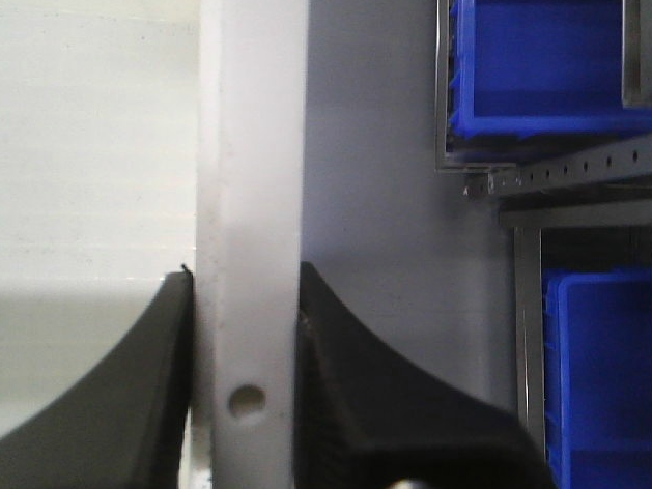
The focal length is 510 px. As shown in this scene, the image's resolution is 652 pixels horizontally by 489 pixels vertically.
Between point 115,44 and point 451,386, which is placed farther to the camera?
point 115,44

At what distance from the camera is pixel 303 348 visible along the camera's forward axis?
91 mm

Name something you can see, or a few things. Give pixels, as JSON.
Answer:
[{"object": "metal rack", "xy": [574, 174]}]

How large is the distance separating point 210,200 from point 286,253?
0.058 ft

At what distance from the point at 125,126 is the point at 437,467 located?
0.280m

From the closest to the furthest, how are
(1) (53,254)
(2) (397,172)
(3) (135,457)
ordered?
(3) (135,457) < (1) (53,254) < (2) (397,172)

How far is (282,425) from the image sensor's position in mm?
95

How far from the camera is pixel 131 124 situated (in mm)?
288

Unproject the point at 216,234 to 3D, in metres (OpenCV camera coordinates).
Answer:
(-0.020, -0.002, 0.093)

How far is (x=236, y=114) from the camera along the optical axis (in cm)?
9.3

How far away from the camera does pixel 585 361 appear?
95.9 centimetres

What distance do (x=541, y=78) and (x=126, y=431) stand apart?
1017mm

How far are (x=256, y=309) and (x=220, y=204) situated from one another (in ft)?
0.066

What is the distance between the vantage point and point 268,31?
91mm

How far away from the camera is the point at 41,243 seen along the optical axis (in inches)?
11.18

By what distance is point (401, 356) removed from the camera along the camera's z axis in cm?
8.2

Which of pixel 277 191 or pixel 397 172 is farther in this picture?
pixel 397 172

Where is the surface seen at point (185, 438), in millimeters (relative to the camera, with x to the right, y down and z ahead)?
(-25, 35, 95)
